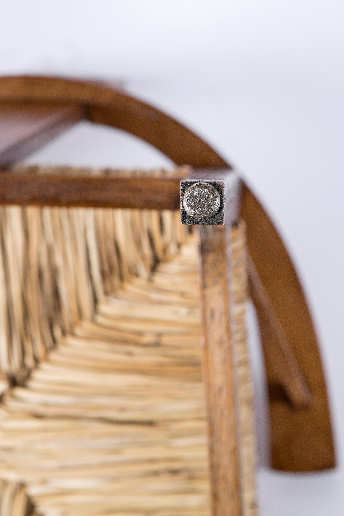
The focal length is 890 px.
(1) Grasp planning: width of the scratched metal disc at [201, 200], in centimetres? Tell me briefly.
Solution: Just about 2.2 cm.
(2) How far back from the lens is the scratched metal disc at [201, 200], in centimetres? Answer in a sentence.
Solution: That's 52.2 cm.
